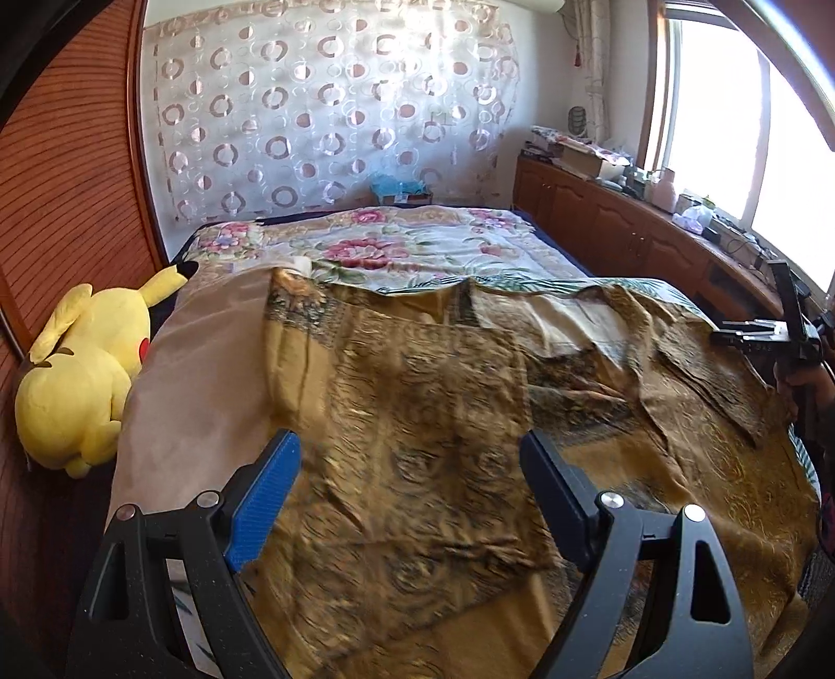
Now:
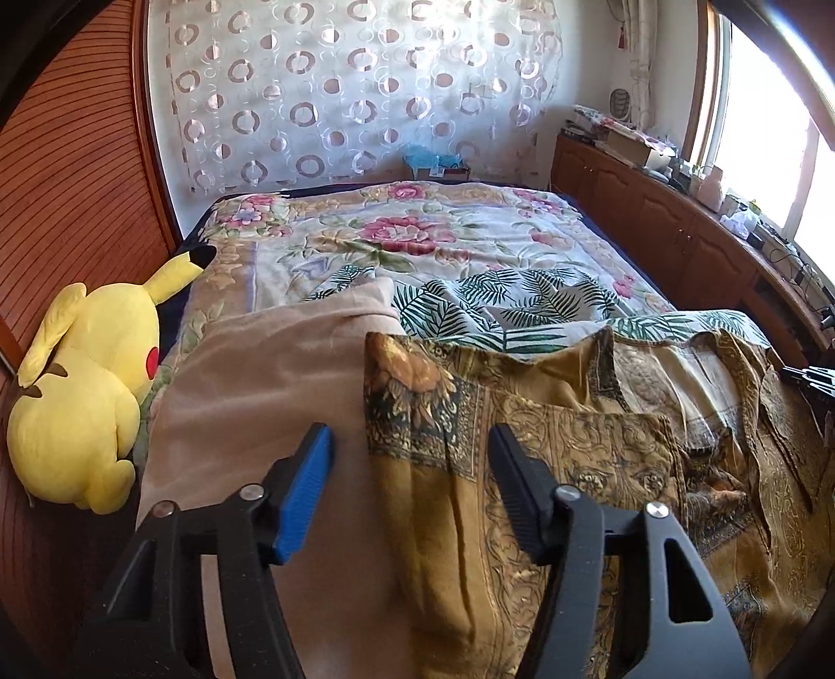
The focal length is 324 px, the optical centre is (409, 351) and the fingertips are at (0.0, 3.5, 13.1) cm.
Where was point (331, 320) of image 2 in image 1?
[259, 272]
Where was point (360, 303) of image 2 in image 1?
[279, 263]
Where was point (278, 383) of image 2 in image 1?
[227, 306]
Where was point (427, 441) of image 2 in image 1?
[294, 316]
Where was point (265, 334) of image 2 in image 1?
[220, 284]
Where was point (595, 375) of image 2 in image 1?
[454, 309]
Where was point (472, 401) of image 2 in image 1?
[337, 310]
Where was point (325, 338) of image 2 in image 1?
[255, 282]
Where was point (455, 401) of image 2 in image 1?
[324, 307]
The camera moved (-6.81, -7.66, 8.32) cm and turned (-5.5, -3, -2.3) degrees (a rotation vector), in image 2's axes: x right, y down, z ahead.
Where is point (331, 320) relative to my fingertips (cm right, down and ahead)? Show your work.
Same point in image 1: (259, 272)
Lens distortion: too large to triangulate
Estimated depth ≈ 15.2 cm
Right of the camera = (x - centre x) × depth / focal length = (331 - 409) × 15.2 / 324 = -3.7 cm
Down from the camera = (y - centre y) × depth / focal length = (320 - 351) × 15.2 / 324 = -1.5 cm
From the fingertips = (right, down, depth) - fingertips = (-3.7, -1.5, 15.2) - (0.0, 3.5, 13.1) = (-3.7, -5.0, 2.1) cm
Would closing now pinch that exact spot? no
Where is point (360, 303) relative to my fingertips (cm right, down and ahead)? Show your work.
Same point in image 1: (279, 263)
Lens distortion: too large to triangulate
Estimated depth ≈ 16.3 cm
Right of the camera = (x - centre x) × depth / focal length = (360 - 409) × 16.3 / 324 = -2.5 cm
Down from the camera = (y - centre y) × depth / focal length = (303 - 351) × 16.3 / 324 = -2.4 cm
From the fingertips = (right, down, depth) - fingertips = (-2.5, -2.4, 16.3) - (0.0, 3.5, 13.1) = (-2.5, -5.9, 3.2) cm
Would closing now pinch that exact spot? no
